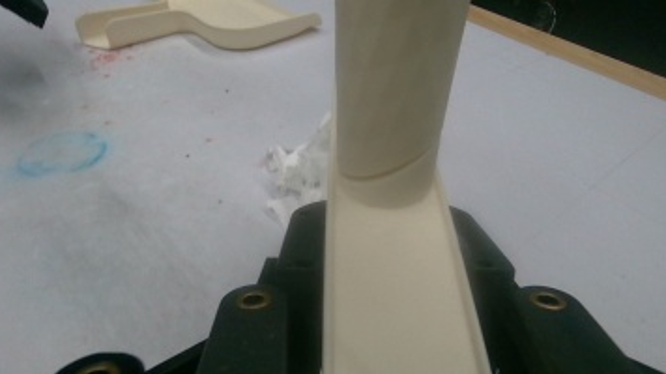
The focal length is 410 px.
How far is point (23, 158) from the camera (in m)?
0.241
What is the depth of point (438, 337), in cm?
7.1
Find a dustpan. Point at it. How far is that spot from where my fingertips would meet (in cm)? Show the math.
Where the fingertips would meet: at (377, 248), depth ~ 11.2 cm
Dustpan: at (113, 28), depth ~ 33.3 cm
Ahead = object depth - fingertip depth = 33.3 - 11.2 = 22.1 cm
Right of the fingertips ~ -20.0 cm
Down from the fingertips ~ -16.8 cm
Total distance = sqrt(ahead**2 + right**2 + down**2) = sqrt(22.1**2 + (-20.0)**2 + (-16.8)**2) = 34.2 cm
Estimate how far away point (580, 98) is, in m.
0.320
